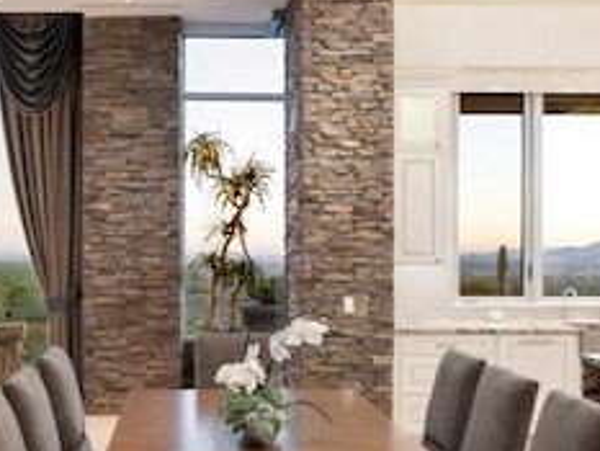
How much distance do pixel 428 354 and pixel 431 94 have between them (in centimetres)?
183

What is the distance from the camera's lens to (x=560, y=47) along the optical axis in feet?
22.3

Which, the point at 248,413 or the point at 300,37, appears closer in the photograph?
the point at 248,413

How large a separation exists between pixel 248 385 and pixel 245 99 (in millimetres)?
4988

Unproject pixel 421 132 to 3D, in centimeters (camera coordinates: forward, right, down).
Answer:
(659, 83, -64)

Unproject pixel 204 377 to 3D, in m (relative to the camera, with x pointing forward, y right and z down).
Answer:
(4.70, -0.51, 0.80)

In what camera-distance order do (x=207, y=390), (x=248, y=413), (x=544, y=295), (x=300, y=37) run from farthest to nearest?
(x=544, y=295) > (x=300, y=37) > (x=207, y=390) > (x=248, y=413)

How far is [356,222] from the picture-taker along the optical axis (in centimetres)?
598

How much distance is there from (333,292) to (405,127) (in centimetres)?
138

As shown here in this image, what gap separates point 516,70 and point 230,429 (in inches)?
176

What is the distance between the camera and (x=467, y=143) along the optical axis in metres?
7.08

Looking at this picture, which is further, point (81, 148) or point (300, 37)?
point (81, 148)

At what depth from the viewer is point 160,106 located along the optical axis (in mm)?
7228

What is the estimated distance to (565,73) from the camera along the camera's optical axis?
6913 mm

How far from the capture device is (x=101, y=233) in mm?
7128

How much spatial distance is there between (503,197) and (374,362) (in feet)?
6.24

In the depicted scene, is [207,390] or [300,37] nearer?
[207,390]

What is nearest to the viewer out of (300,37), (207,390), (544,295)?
(207,390)

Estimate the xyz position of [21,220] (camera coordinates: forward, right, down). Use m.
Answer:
(7.37, -2.33, -0.04)

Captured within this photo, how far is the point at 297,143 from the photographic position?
6.16 metres

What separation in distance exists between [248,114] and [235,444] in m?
4.99

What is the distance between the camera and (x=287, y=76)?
263 inches

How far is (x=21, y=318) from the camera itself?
753cm
